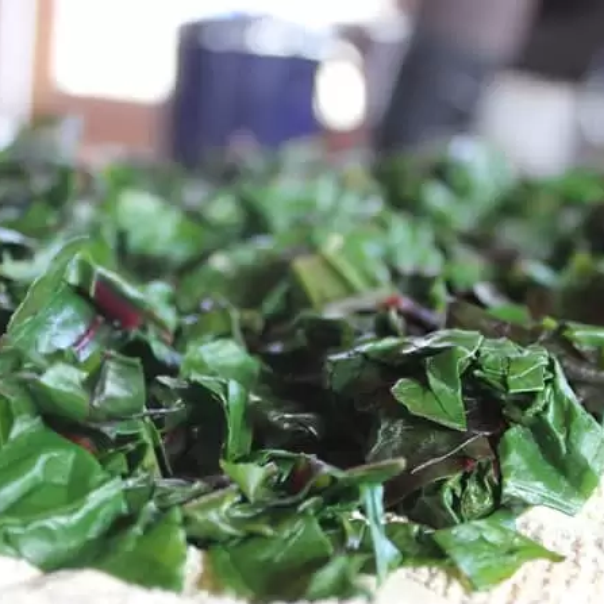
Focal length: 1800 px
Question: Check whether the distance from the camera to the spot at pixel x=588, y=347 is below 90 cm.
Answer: Yes.

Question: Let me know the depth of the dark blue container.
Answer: The depth is 96.5 cm.

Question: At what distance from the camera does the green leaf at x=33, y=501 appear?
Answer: Approximately 50.4 cm.

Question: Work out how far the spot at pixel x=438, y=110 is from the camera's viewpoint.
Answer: Depth: 97.8 cm.

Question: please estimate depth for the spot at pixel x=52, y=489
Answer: I'd estimate 50.5 cm.

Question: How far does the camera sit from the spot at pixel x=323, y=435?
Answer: Approximately 53.2 cm.

